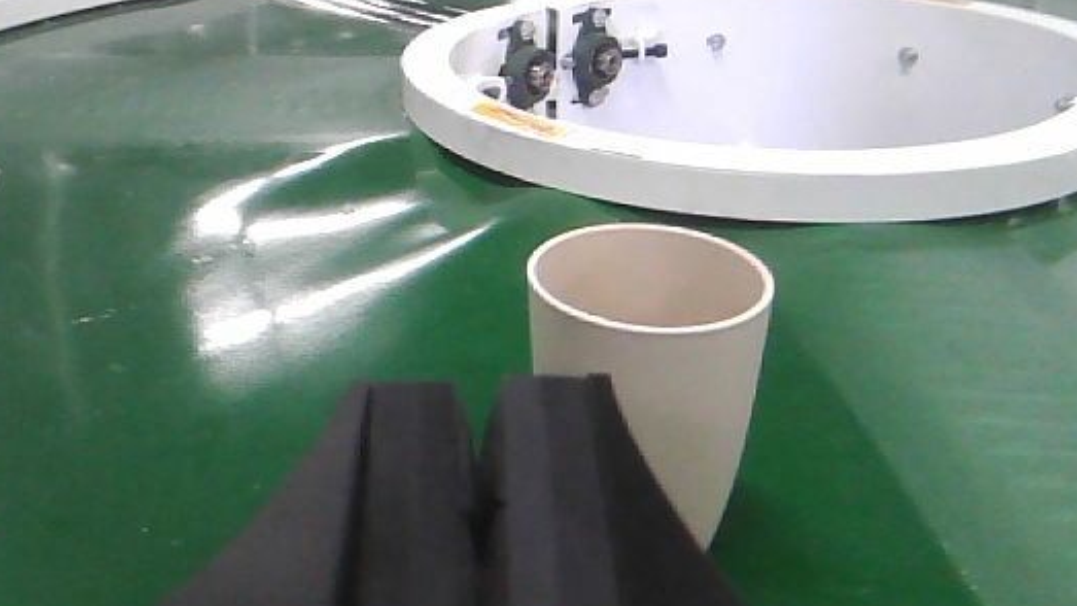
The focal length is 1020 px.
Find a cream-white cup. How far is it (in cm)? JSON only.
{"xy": [657, 308], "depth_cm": 36.2}
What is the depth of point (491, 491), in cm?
9.7
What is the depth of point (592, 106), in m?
1.107
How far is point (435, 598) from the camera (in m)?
0.086
